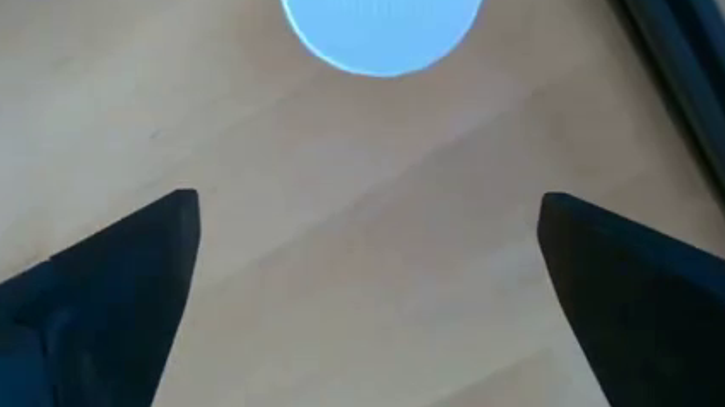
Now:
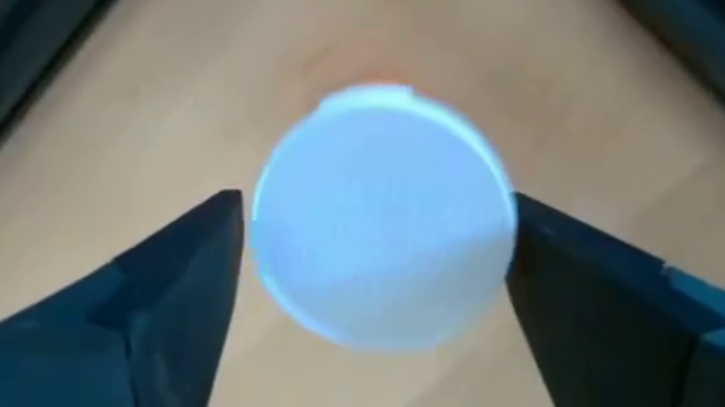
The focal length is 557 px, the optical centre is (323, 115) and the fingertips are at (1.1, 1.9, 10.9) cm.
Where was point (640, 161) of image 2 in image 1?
[547, 44]
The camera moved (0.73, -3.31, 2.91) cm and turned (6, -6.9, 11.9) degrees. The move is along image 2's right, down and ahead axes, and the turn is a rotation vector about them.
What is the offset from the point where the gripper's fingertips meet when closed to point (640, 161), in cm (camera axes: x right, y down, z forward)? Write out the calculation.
In image 1: (547, 44)
Lens distortion: small
Corrected for the turn = (547, 44) rotated by (-6, 6.9, -11.9) degrees = (611, 46)
Shift in y = 46 - 161 = -115 px
Pixels from centre = 46 - 115 = -69 px
Depth = (focal length · move down - pixels from centre · move ahead) / shift = (557 · (-3.31) - (-69) · 2.91) / (-115) = (-1843.67 - (-200.79)) / (-115) = -1642.88 / (-115) = 14.3 cm
Right of the camera = (x - centre x) · depth / focal length = (640 - 323) · 14.3 / 557 = 8.1 cm
Down from the camera = (y - centre y) · depth / focal length = (161 - 115) · 14.3 / 557 = 1.2 cm
From the fingertips = (right, down, depth) - fingertips = (8.1, 1.2, 14.3) - (1.1, 1.9, 10.9) = (7.0, -0.7, 3.4) cm
Between the fingers? no
